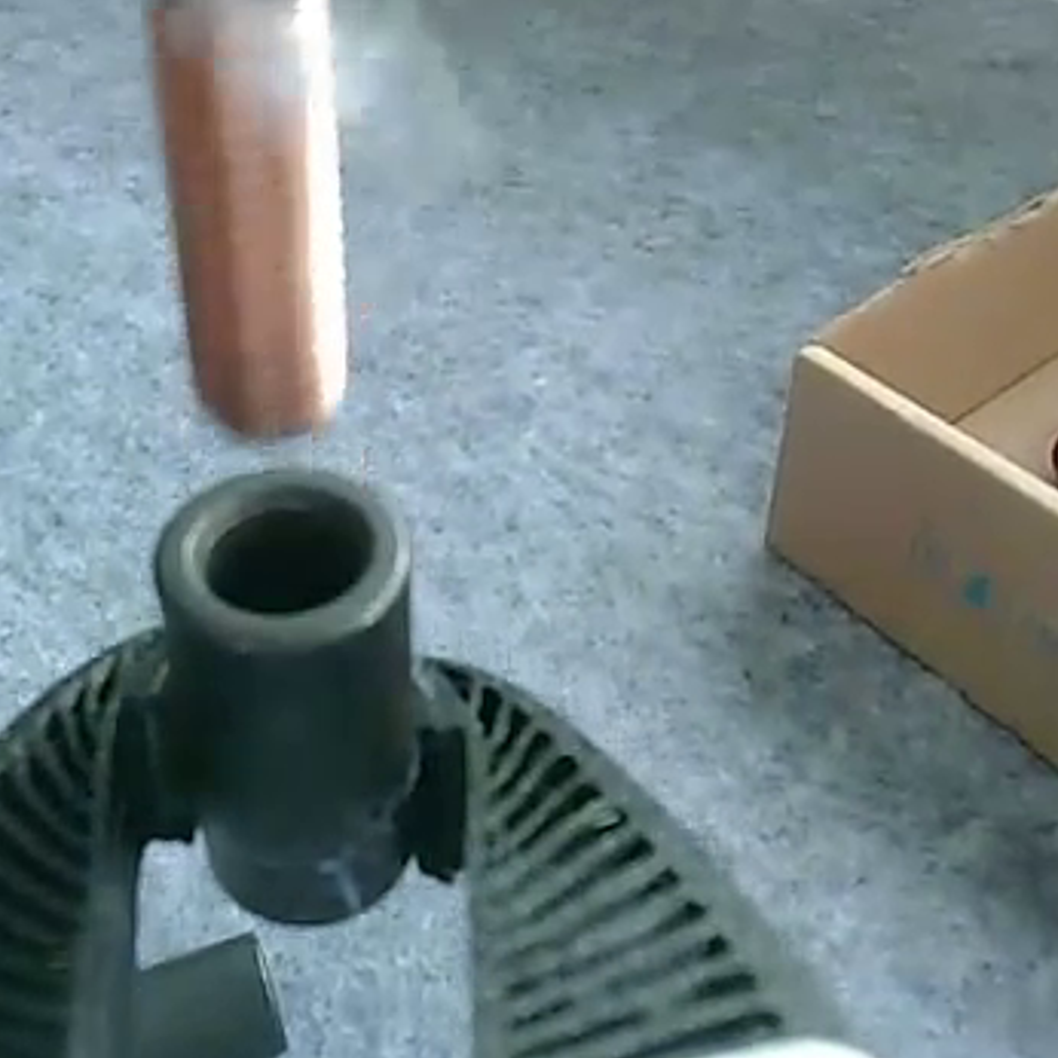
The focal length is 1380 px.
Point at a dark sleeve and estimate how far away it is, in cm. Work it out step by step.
Position in the image: (279, 677)
Opposite edges: (174, 700), (415, 691)
Size in pixels = sqrt((415 - 174)^2 + (700 - 691)^2) = 241 px
True size ≈ 1.8 cm
Depth = focal length * true size / size in pixels = 1380 * 1.8 / 241 = 10.3 cm
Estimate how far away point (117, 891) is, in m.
0.094
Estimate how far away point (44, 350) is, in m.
0.346
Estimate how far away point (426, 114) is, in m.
0.431
